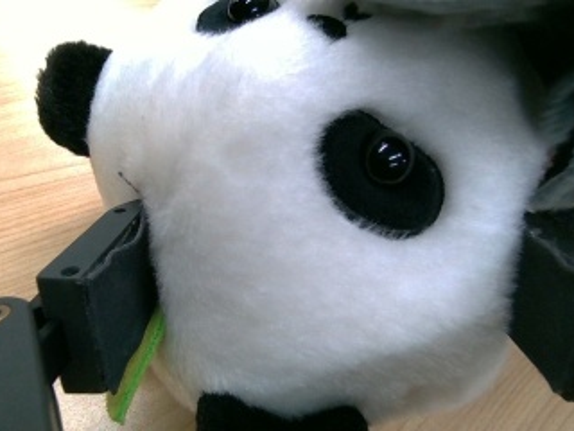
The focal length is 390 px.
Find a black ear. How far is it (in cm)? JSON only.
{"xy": [69, 76], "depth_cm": 10.0}
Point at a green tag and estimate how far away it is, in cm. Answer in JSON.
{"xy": [156, 322], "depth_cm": 8.8}
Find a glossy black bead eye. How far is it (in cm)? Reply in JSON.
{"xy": [390, 160], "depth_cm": 7.0}
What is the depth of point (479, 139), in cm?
8.1
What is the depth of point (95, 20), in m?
0.241
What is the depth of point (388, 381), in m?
0.073
